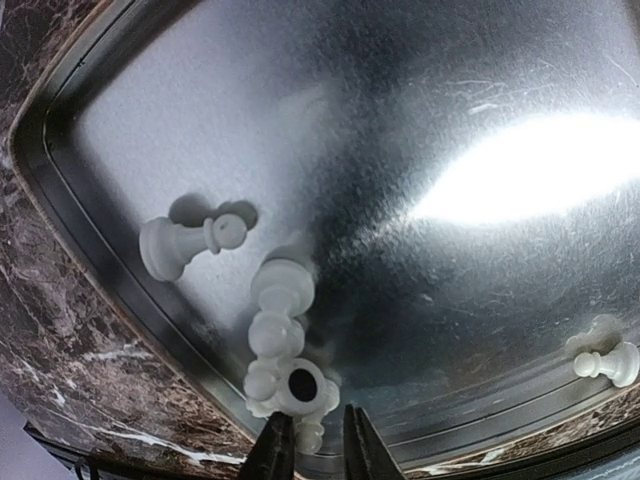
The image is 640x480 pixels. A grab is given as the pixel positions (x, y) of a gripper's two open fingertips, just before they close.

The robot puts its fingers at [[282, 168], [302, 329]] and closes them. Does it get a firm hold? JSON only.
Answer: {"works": false, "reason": "misses"}

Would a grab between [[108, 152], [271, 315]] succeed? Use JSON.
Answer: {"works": false, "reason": "blocked"}

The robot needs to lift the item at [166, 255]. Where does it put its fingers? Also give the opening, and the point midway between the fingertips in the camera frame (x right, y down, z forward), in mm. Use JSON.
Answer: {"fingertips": [[180, 148], [201, 305]], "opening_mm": 44, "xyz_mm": [-30, -1, 81]}

